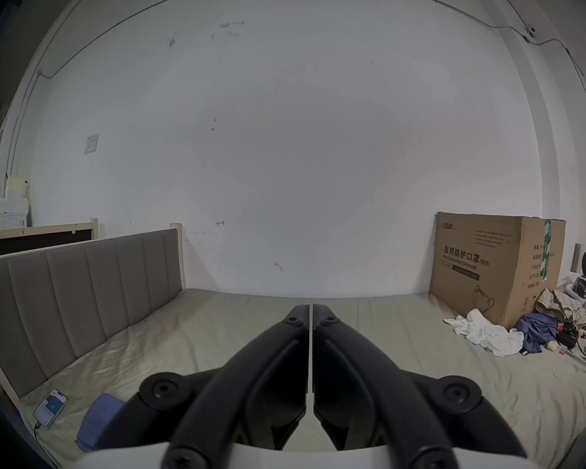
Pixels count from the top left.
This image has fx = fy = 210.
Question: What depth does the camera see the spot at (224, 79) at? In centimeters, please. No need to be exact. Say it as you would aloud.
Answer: one hundred three centimetres

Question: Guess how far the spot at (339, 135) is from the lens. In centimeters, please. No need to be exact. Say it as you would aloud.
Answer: one hundred three centimetres

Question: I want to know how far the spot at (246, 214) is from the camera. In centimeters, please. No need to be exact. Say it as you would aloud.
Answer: one hundred twelve centimetres

